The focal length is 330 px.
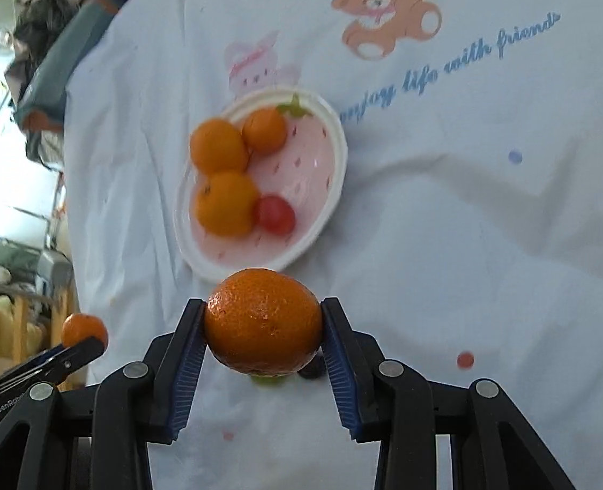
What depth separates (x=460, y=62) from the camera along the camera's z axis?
217 mm

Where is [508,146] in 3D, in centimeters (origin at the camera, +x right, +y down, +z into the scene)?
(14.4, -6.4, 18.7)

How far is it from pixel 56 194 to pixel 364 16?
9.006ft

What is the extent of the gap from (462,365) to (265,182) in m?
0.23

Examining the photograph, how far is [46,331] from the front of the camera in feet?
4.60

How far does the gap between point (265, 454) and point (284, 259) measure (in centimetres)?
16.0

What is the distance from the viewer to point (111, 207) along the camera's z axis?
422mm

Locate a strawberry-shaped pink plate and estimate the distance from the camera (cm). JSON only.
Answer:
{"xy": [333, 168], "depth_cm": 26.4}

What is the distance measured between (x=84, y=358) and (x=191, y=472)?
0.477ft

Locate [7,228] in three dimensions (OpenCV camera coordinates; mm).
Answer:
(-2115, -80, 1691)

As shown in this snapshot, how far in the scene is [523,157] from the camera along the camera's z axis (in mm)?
180

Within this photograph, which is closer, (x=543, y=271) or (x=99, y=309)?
(x=543, y=271)

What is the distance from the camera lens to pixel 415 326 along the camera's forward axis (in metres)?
0.20

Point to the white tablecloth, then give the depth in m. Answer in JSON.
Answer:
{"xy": [464, 200], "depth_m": 0.202}

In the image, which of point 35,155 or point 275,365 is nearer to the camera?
point 275,365

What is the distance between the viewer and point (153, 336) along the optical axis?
31.9 centimetres

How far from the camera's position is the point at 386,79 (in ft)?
0.83

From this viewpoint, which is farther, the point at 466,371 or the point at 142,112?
the point at 142,112

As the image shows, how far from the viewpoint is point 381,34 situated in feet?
0.86
